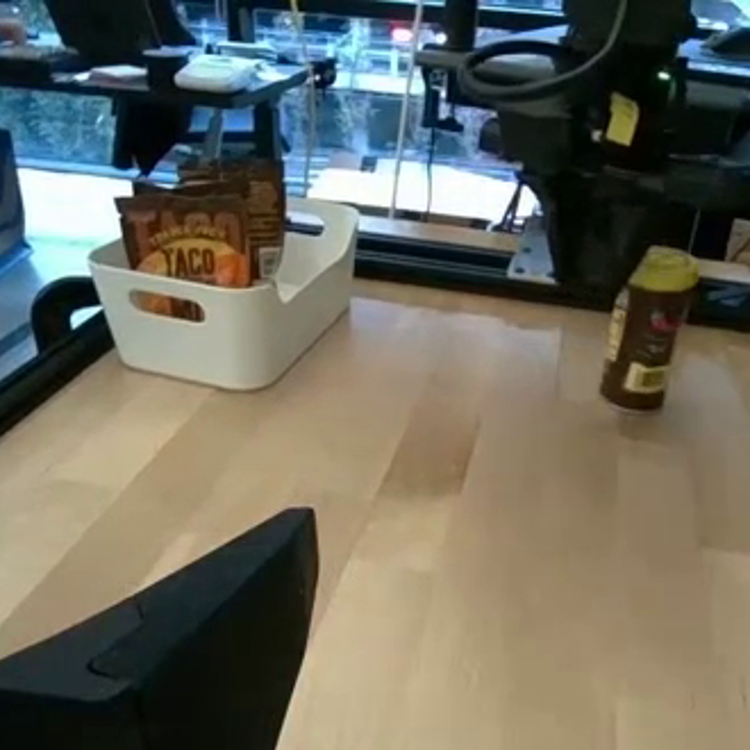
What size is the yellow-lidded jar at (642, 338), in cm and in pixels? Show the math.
Real size ~ 11.6 cm
Opposite edges: (622, 407), (669, 248)
Size in the image = sqrt((669 - 622)**2 + (407 - 248)**2) = 166 px
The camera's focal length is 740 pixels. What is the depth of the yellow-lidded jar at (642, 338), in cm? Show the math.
Depth = focal length * real size / size in the image = 740 * 11.6 / 166 = 51.7 cm
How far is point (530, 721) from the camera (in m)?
0.315
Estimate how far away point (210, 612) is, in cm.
7.2
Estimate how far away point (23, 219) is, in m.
2.827
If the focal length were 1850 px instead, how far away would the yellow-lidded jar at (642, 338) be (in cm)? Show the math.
Depth = focal length * real size / size in the image = 1850 * 11.6 / 166 = 129.3 cm
